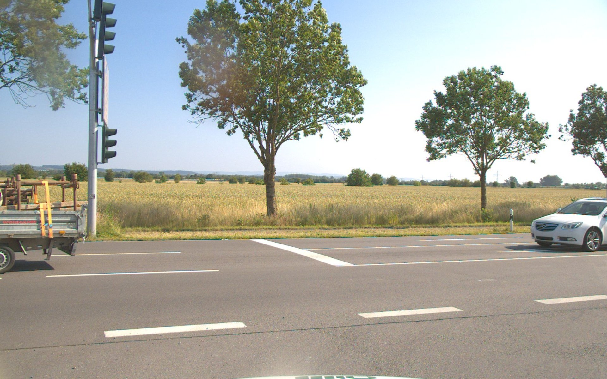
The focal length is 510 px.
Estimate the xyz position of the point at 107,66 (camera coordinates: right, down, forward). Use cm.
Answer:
(-693, -395, 1763)

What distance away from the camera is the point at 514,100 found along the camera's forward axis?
32829mm

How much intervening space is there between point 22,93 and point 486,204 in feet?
103

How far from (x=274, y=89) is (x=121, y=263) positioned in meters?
16.6

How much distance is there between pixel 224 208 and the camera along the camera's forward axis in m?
31.0

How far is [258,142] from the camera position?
2724cm

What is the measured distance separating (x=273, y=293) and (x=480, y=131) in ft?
87.3

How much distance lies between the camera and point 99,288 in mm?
7916

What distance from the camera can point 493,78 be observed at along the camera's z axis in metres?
32.1

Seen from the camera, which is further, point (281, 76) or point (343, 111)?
point (281, 76)

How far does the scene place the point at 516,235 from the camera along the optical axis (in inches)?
818

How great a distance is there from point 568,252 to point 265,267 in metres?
8.83

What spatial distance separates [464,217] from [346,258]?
73.1 feet

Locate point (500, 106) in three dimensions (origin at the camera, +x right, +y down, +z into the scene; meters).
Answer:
(11.53, -4.57, 30.57)

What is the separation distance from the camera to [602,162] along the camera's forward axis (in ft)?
130

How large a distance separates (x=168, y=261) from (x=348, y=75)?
19.1 metres

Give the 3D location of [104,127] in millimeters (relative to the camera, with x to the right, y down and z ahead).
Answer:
(-6683, -1845, 16711)

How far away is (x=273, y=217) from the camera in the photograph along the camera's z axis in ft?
90.0

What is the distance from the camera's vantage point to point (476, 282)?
356 inches

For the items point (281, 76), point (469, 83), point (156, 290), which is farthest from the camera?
point (469, 83)

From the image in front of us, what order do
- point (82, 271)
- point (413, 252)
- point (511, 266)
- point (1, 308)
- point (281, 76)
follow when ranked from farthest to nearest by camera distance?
1. point (281, 76)
2. point (413, 252)
3. point (511, 266)
4. point (82, 271)
5. point (1, 308)

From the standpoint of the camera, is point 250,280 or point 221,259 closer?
point 250,280

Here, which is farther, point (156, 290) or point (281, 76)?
point (281, 76)
